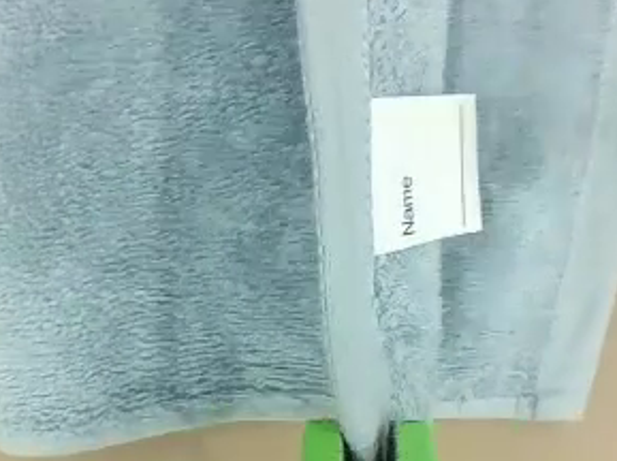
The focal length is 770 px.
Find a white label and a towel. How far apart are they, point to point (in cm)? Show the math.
White label: at (423, 169), depth ≈ 17.1 cm
Towel: at (129, 114), depth ≈ 17.2 cm
Difference across the image ≈ 6.9 cm
Depth difference = 17.2 - 17.1 = 0.1 cm
Straight-line distance = sqrt(difference across the image^2 + depth difference^2) = sqrt(6.9^2 + 0.1^2) = 6.9 cm
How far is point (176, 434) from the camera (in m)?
0.21
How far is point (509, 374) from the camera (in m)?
0.21
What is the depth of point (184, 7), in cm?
16.7
